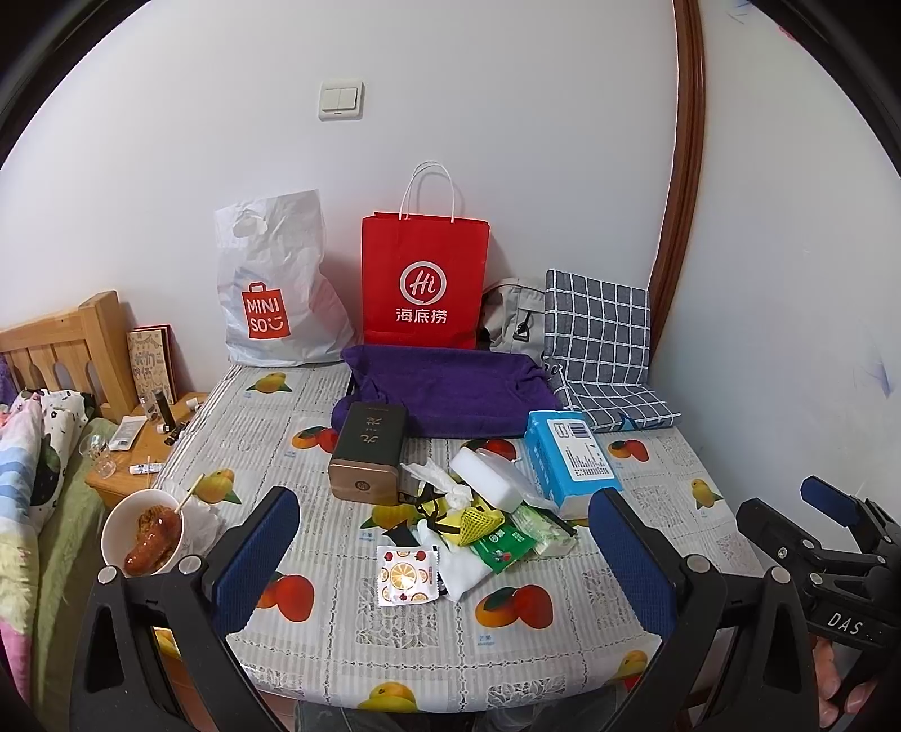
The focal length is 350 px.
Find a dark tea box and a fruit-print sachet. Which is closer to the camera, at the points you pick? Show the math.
Dark tea box: pixel (369, 456), depth ~ 38.0 cm
Fruit-print sachet: pixel (407, 575), depth ~ 30.7 cm
Compare the depths: 30.7 < 38.0
Closer: fruit-print sachet
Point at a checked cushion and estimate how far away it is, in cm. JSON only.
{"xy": [597, 349], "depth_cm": 63.9}
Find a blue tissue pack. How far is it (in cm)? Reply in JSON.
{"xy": [569, 459], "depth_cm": 41.2}
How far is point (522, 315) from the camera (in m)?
0.67
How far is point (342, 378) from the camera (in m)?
0.61
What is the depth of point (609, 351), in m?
0.65
